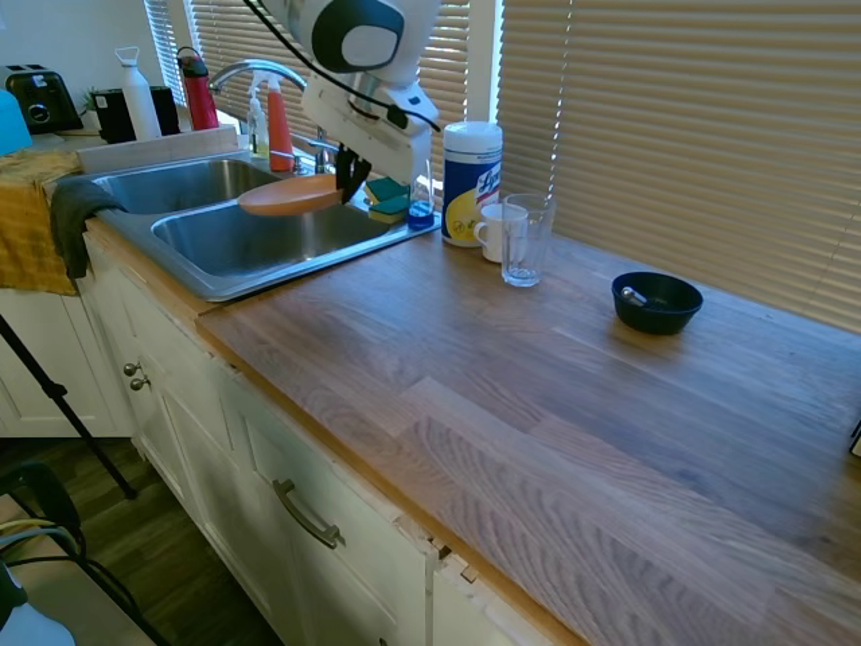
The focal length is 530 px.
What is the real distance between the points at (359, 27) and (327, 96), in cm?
19.3
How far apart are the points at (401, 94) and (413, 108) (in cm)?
2.2
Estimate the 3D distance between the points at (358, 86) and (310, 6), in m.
0.128
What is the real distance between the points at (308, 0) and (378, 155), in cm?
21.8
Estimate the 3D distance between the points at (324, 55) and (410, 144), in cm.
15.9
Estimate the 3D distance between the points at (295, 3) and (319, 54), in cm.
5.4
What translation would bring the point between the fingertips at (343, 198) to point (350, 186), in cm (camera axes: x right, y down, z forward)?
1.5, -1.0, -3.3
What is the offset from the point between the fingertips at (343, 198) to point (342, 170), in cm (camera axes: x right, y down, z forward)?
0.5, -3.2, -4.1
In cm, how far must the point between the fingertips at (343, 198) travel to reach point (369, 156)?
10.7
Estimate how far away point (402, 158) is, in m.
0.706
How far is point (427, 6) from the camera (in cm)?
59.1
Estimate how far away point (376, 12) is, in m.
0.545
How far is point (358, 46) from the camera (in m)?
0.560
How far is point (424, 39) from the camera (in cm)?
62.4
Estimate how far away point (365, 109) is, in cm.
68.6
